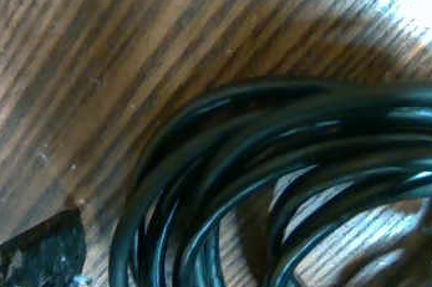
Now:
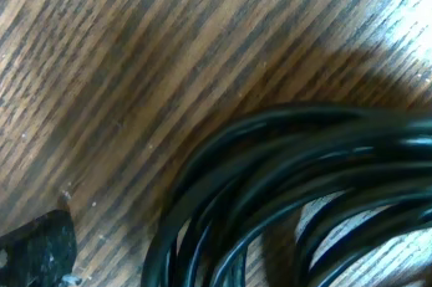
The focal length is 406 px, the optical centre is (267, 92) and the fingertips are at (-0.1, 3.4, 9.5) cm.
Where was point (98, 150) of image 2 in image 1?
[77, 110]
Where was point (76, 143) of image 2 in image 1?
[52, 101]
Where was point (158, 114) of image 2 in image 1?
[140, 72]
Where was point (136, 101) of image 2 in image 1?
[116, 56]
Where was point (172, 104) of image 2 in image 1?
[155, 60]
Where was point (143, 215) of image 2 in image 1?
[122, 182]
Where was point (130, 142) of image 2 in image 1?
[110, 101]
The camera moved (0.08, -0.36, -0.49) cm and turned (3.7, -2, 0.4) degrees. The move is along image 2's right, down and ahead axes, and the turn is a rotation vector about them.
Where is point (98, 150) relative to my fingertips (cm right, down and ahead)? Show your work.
Same point in image 1: (77, 110)
Lens distortion: small
Corrected for the turn = (77, 110) rotated by (-3.7, 2, -0.4) degrees = (93, 137)
Disparity in y = 137 − 150 = -13 px
Pixels from centre = 137 − 92 = 45 px
Depth = (focal length × move down − pixels from centre × move ahead) / disparity = (406 × (-0.36) − 45 × (-0.49)) / (-13) = (-146.16 − (-22.05)) / (-13) = -124.11 / (-13) = 9.5 cm
Right of the camera = (x − centre x) × depth / focal length = (98 − 267) × 9.5 / 406 = -4.0 cm
Down from the camera = (y − centre y) × depth / focal length = (150 − 92) × 9.5 / 406 = 1.4 cm
From the fingertips = (right, down, depth) − fingertips = (-4.0, 1.4, 9.5) − (-0.1, 3.4, 9.5) = (-3.9, -2.0, 0.0) cm
Between the fingers? maybe
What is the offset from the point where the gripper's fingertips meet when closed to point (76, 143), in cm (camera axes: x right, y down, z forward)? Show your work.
Same point in image 1: (52, 101)
Lens distortion: small
Corrected for the turn = (52, 101) rotated by (-3.7, 2, -0.4) degrees = (69, 128)
Disparity in y = 128 − 143 = -15 px
Pixels from centre = 128 − 92 = 36 px
Depth = (focal length × move down − pixels from centre × move ahead) / disparity = (406 × (-0.36) − 36 × (-0.49)) / (-15) = (-146.16 − (-17.64)) / (-15) = -128.52 / (-15) = 8.6 cm
Right of the camera = (x − centre x) × depth / focal length = (76 − 267) × 8.6 / 406 = -4.0 cm
Down from the camera = (y − centre y) × depth / focal length = (143 − 92) × 8.6 / 406 = 1.1 cm
From the fingertips = (right, down, depth) − fingertips = (-4.0, 1.1, 8.6) − (-0.1, 3.4, 9.5) = (-3.9, -2.3, -0.9) cm
Between the fingers? no
